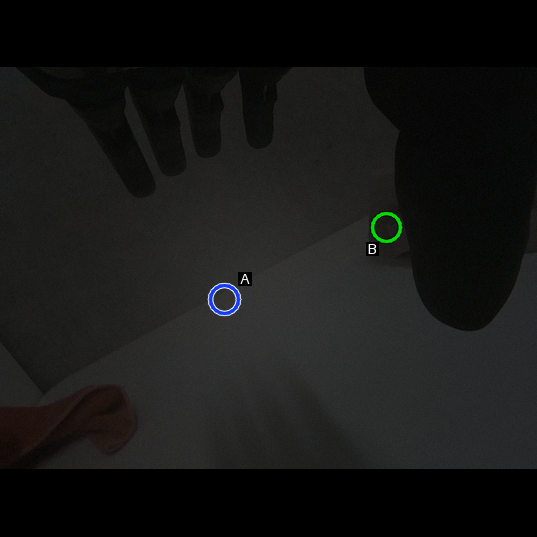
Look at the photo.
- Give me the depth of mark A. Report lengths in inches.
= 24.3
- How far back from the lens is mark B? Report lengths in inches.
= 16.6
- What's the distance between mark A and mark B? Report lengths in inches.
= 12.8
